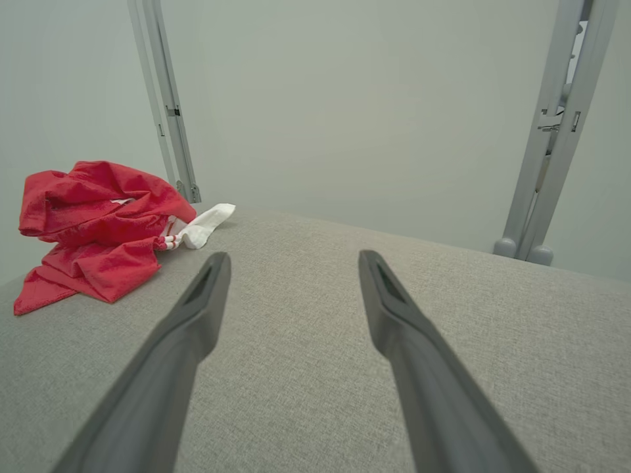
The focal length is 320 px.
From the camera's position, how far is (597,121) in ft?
1.887

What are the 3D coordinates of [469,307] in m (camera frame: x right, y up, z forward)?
(0.145, -0.067, 0.321)

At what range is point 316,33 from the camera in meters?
0.737

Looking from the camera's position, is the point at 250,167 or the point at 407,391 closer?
the point at 407,391

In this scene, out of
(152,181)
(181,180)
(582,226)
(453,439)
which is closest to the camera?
(453,439)

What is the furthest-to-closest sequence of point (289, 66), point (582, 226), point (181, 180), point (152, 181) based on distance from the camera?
1. point (181, 180)
2. point (289, 66)
3. point (582, 226)
4. point (152, 181)

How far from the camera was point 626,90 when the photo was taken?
0.540 meters

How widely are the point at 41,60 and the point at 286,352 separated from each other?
838 mm

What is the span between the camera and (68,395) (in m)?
0.246

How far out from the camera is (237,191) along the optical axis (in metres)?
1.062

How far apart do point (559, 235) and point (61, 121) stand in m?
1.103

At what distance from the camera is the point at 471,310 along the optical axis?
31.7 cm

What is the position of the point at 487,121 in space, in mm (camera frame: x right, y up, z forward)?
(332, 223, 657)

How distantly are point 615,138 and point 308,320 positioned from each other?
62.2 cm

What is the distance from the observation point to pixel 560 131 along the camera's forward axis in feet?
1.994

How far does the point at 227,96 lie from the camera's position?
0.926 meters

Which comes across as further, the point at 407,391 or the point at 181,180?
the point at 181,180

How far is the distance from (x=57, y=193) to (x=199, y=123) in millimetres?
769

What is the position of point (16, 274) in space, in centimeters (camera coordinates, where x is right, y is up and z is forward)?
(-67.9, -8.8, 66.2)

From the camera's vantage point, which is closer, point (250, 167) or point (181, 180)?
point (250, 167)

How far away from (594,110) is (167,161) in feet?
3.387

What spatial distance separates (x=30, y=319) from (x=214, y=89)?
2.660 ft

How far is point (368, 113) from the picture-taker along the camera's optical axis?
758 mm
